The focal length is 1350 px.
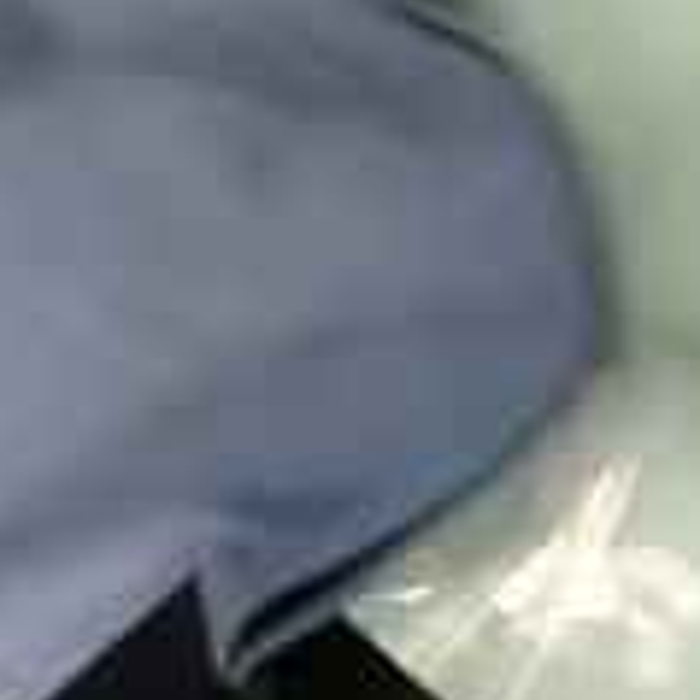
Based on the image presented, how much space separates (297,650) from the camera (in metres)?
0.16

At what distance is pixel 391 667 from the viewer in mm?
155

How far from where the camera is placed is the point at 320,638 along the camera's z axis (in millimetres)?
164

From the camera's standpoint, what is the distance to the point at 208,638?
0.16 meters
